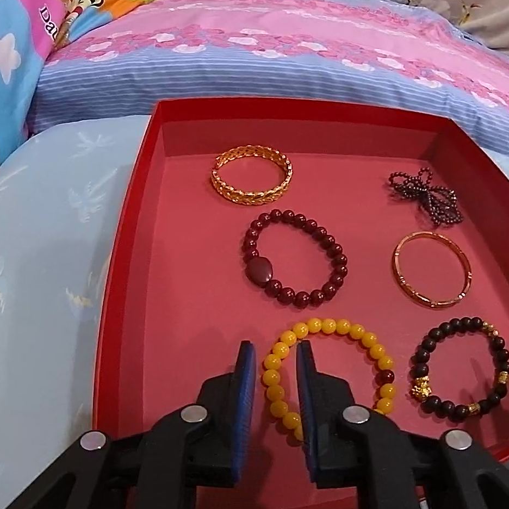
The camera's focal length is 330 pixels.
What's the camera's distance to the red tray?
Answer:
I'd say 16.2 centimetres.
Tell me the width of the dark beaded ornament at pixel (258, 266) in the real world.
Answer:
Best guess: 6.2 centimetres.
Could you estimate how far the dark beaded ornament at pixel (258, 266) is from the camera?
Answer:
17.5 centimetres.
